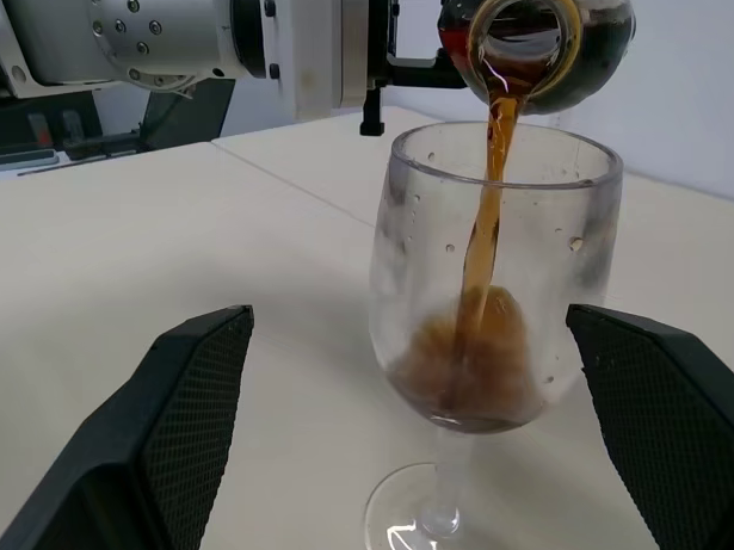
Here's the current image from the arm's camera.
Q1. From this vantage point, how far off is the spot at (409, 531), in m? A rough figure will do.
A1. 0.22 m

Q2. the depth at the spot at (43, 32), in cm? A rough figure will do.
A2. 22 cm

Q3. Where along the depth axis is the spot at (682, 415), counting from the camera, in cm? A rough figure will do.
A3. 7 cm

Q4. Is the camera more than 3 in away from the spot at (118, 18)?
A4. yes

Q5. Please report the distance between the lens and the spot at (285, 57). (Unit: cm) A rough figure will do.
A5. 16 cm

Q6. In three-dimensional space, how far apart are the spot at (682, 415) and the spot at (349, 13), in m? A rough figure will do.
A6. 0.15 m

